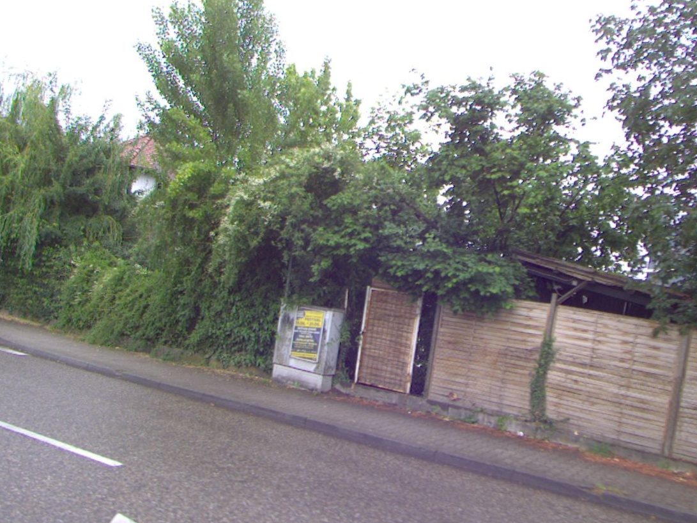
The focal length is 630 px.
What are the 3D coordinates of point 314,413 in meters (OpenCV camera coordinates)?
(-0.48, 2.11, 8.96)

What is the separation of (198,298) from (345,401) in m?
4.31

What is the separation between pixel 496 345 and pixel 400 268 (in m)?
1.91

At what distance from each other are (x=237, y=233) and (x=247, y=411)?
2873 millimetres

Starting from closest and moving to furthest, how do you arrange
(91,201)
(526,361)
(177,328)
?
(526,361) → (177,328) → (91,201)

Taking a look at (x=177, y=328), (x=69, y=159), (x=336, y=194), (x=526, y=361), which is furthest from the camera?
(x=69, y=159)

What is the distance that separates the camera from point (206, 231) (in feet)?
42.2

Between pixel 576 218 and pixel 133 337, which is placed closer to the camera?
pixel 576 218

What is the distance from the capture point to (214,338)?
42.1 feet

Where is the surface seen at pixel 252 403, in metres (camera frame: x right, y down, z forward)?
(-1.39, 2.01, 9.22)

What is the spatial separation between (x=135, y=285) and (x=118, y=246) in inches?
177

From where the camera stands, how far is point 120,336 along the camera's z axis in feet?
48.4

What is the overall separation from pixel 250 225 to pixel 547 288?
18.4 ft

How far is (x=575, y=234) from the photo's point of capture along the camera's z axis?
39.7ft

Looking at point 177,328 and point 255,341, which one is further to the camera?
point 177,328

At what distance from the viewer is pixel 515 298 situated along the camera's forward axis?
9.88 meters

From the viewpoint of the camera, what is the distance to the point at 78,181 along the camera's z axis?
62.9 ft

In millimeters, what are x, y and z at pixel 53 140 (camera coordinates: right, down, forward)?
(-8165, -3176, 18697)

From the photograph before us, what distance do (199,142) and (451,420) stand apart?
697cm

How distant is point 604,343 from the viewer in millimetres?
8813

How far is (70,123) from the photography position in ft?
62.4

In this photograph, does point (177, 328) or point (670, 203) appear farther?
point (177, 328)

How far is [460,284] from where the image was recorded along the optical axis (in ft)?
31.1
